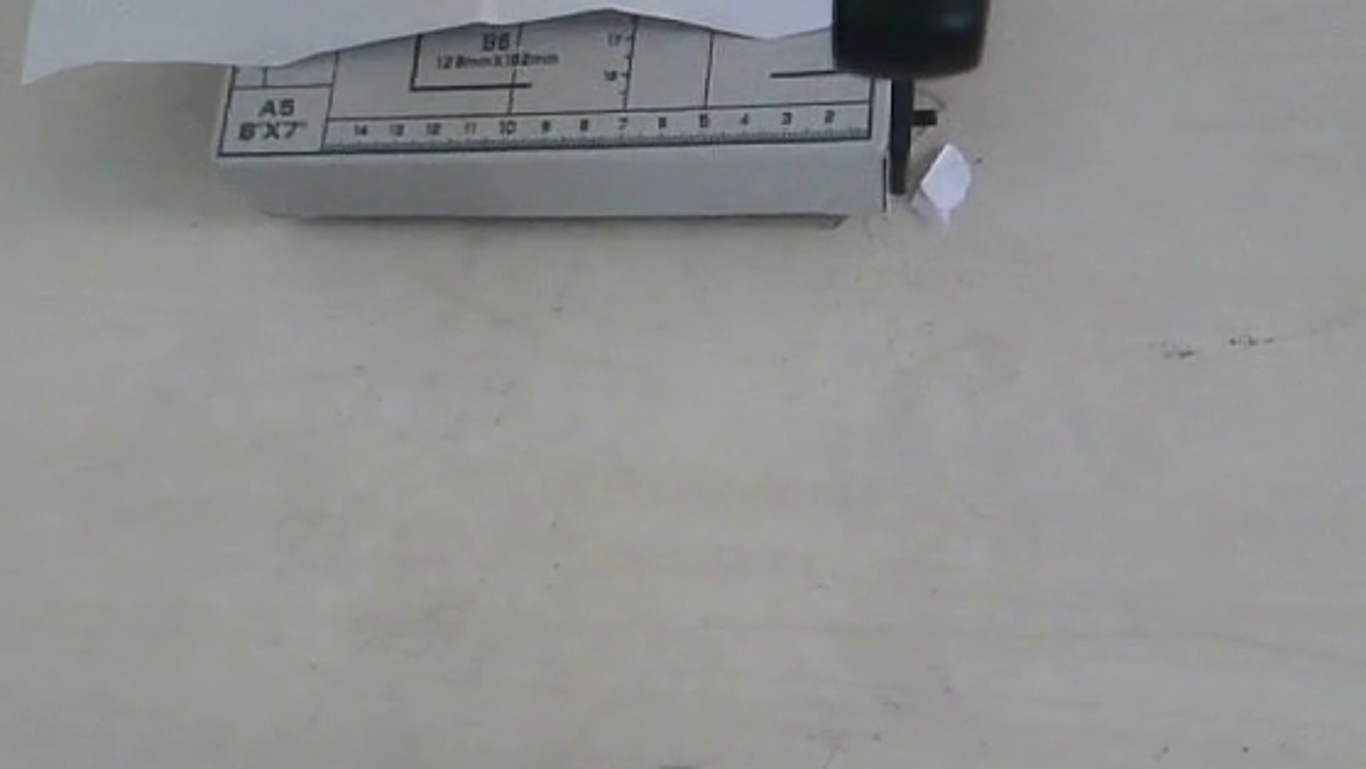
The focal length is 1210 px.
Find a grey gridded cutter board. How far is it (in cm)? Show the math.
Location: (578, 116)
Endpoints: (223, 115), (887, 115)
Apparent size = 887 − 223 = 664 px
True size ≈ 17.5 cm
Distance from the camera = focal length × true size / apparent size = 1210 × 17.5 / 664 = 31.9 cm
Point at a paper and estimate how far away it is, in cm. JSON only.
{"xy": [209, 37], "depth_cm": 33.5}
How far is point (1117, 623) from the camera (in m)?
0.28
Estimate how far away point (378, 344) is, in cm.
34.5
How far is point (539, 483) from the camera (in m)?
0.32
